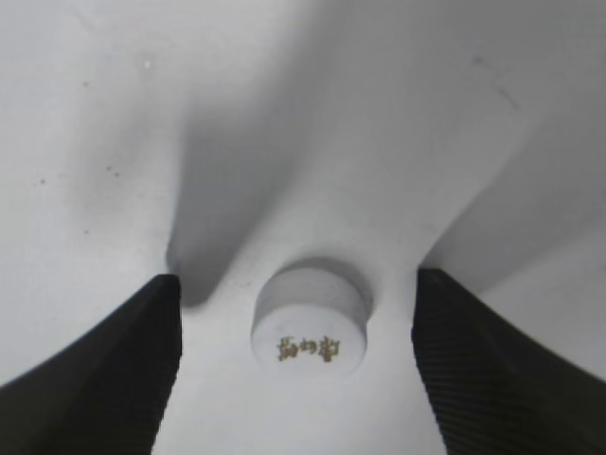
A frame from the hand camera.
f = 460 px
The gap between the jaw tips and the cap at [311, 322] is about 1.1 cm.
